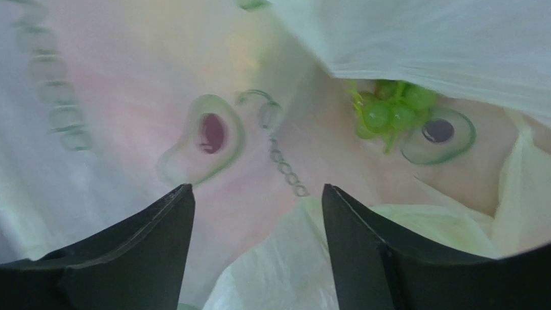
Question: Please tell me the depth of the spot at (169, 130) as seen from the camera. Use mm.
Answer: About 350 millimeters from the camera.

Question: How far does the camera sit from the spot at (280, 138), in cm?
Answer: I'd say 30.8 centimeters.

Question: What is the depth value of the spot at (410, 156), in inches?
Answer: It's roughly 10.9 inches from the lens.

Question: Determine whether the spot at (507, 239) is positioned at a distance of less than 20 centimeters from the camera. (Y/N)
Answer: N.

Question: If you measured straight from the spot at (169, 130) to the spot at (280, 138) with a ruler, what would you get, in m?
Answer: The distance is about 0.127 meters.

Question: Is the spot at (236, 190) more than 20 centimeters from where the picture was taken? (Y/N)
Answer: Y.

